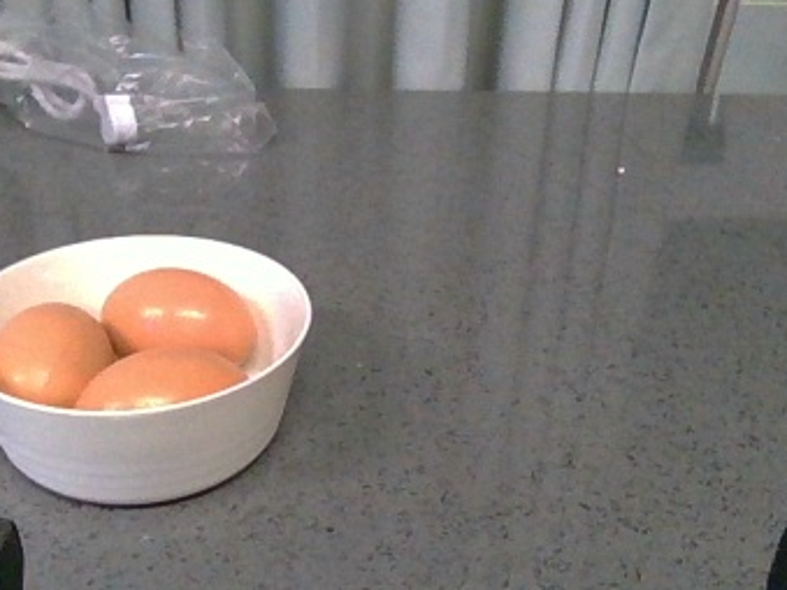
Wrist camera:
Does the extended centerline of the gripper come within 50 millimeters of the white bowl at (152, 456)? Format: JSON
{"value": false}
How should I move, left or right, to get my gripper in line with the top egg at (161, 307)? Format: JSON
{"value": "left"}
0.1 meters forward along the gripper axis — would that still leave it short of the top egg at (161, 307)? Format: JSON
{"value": true}
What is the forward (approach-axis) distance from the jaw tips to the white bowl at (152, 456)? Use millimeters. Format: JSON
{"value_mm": 144}
